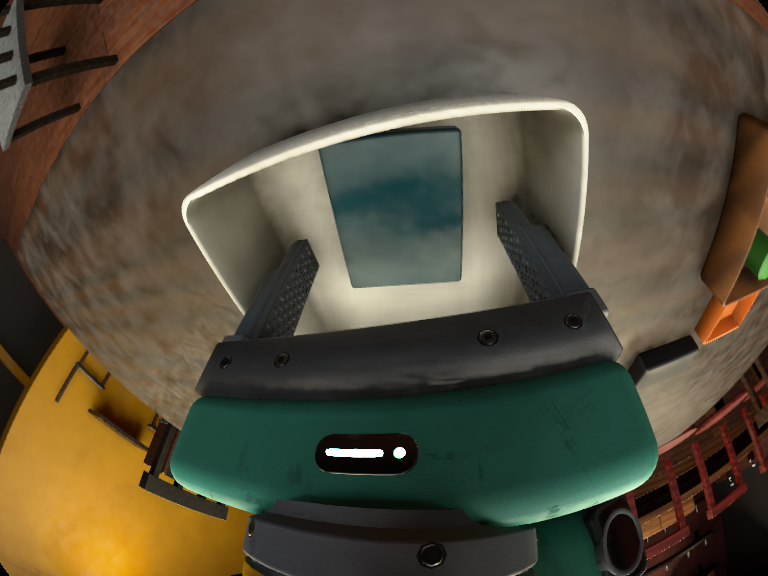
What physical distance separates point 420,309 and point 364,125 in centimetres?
13.4

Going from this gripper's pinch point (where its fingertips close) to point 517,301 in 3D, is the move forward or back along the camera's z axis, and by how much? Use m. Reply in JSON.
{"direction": "forward", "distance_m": 0.024}

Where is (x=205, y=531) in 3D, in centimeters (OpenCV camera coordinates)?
(-214.7, 292.9, 203.4)

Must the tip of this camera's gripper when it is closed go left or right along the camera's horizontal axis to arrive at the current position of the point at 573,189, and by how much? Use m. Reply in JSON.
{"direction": "right", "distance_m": 0.053}

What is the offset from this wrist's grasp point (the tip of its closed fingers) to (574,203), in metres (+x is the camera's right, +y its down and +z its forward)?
(0.054, 0.000, -0.072)

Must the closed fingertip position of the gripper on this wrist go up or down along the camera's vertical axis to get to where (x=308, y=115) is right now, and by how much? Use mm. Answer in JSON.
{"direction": "up", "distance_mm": 53}

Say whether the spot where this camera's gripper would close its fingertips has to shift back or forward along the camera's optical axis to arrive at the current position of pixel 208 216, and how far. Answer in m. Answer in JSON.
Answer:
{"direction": "back", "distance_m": 0.052}

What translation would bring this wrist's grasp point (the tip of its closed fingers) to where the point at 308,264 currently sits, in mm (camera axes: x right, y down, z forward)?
(-50, 16, 1)

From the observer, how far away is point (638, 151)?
103mm

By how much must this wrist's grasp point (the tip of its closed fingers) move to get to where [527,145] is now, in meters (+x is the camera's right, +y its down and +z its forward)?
(0.054, -0.035, -0.045)

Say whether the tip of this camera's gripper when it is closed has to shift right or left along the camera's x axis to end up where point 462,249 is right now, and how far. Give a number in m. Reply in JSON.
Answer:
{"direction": "right", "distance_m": 0.031}

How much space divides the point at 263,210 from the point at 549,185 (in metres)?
0.14

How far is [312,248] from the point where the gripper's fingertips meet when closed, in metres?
0.05

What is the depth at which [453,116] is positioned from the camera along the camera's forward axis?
0.208 ft

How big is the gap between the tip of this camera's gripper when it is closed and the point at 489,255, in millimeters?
52

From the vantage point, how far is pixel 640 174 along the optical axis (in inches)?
4.38

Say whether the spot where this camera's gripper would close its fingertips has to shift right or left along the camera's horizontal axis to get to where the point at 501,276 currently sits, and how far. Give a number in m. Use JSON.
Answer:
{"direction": "right", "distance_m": 0.062}

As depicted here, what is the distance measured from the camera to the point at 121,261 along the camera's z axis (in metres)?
0.18

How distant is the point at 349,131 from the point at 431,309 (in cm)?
13.5

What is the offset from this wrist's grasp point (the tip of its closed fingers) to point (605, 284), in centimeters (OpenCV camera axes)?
(15.3, 2.6, 1.5)
